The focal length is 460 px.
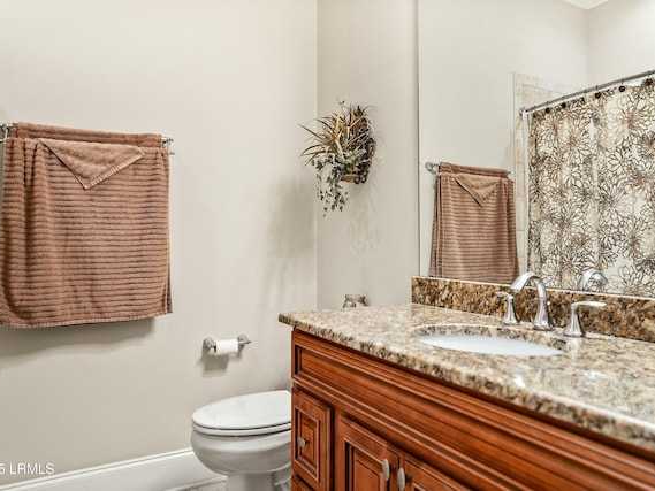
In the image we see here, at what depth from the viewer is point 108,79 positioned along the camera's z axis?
2077 mm

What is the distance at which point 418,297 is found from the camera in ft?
5.93

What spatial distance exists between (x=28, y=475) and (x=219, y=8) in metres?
2.30

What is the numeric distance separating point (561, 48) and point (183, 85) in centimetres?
166

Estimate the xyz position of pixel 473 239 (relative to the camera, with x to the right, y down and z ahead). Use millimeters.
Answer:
(527, -21, 1643)

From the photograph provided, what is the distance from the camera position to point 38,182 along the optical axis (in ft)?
6.07

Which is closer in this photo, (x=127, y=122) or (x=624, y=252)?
(x=624, y=252)

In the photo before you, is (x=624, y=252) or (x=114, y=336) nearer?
(x=624, y=252)

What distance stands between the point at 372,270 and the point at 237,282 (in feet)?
2.37

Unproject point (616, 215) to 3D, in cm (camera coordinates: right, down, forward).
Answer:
(76, -8, 120)

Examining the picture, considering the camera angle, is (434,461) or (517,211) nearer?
(434,461)

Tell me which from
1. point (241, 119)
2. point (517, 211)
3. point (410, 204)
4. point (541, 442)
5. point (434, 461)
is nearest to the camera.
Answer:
point (541, 442)

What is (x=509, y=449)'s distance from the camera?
0.78 meters

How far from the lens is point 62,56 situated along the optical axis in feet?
6.53

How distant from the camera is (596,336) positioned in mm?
1160

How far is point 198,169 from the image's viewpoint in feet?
7.43

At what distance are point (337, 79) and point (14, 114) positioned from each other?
1459mm

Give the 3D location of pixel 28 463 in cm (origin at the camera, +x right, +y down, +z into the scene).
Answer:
(-125, 91, 191)

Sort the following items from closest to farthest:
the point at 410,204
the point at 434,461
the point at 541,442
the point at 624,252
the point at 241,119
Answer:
1. the point at 541,442
2. the point at 434,461
3. the point at 624,252
4. the point at 410,204
5. the point at 241,119

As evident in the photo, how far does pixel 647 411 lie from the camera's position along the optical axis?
630 mm

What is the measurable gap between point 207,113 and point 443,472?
196 centimetres

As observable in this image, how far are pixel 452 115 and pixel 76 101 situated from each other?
1.61m

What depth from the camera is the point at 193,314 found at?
225 cm
